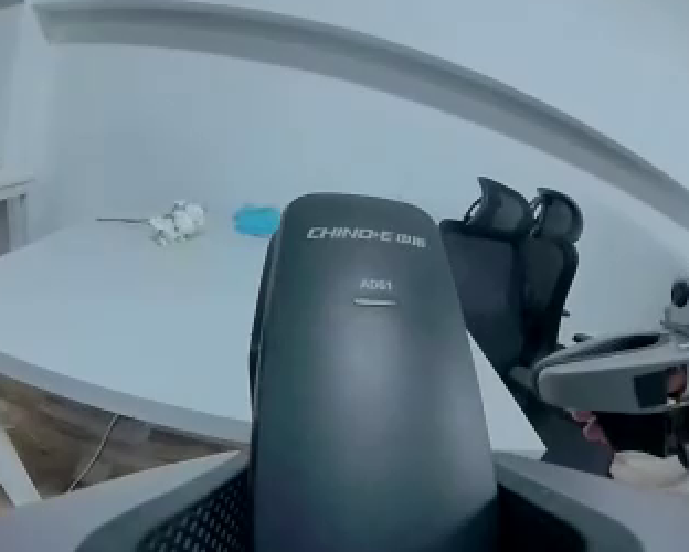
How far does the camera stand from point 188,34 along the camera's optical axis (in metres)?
1.14

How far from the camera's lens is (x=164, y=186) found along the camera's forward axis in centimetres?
130.9

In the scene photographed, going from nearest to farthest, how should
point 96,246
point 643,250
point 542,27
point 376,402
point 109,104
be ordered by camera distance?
point 376,402, point 96,246, point 542,27, point 109,104, point 643,250

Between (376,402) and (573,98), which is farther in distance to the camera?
(573,98)

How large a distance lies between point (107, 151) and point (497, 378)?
5.426ft

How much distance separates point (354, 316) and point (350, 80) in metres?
1.40

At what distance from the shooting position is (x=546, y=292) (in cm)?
106.5

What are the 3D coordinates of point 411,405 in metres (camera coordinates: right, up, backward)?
(0.018, -0.034, -0.083)

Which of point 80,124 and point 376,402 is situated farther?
point 80,124

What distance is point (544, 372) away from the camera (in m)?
0.18

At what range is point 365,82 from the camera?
125.1 cm

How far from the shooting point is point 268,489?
7.2 cm

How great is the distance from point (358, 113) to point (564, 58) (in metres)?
0.88

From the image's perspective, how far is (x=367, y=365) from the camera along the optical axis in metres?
0.09

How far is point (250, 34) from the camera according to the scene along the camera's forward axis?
1162mm

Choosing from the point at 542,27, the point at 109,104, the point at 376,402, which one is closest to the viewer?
the point at 376,402

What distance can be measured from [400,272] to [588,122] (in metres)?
1.61

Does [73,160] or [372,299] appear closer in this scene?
[372,299]

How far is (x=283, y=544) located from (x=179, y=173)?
1488 mm

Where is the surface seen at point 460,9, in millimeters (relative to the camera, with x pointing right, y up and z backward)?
(417, 993, -1024)

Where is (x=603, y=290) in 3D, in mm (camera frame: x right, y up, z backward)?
(1466, -63, -1598)

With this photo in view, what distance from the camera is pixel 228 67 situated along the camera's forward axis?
3.920ft

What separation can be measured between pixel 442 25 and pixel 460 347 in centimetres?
137.5
